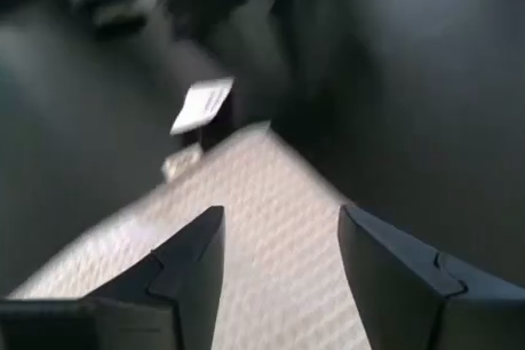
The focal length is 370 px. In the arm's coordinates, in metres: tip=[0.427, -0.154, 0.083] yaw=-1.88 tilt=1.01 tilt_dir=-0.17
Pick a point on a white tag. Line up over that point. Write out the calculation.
White tag: pixel (207, 93)
Spot straight below the gripper: (311, 305)
Offset right in the image ~ -0.061 m
Offset up in the image ~ 0.156 m
Image right, in the arm's axes = (cos(yaw), sin(yaw)) = (cos(-1.88), sin(-1.88)) = (-0.304, -0.953)
Image up, in the arm's axes = (-sin(yaw), cos(yaw)) = (0.953, -0.304)
Move = offset right * image right + offset up * image up = -0.061 * (-0.304, -0.953) + 0.156 * (0.953, -0.304) = (0.167, 0.011) m
Target = tip + move = (0.427, -0.154) + (0.167, 0.011) = (0.594, -0.143) m
Distance to move = sqrt(0.167**2 + 0.011**2) = 0.167 m
Lined up to begin with (within 0.02 m)? 0.167 >= 0.02, so no
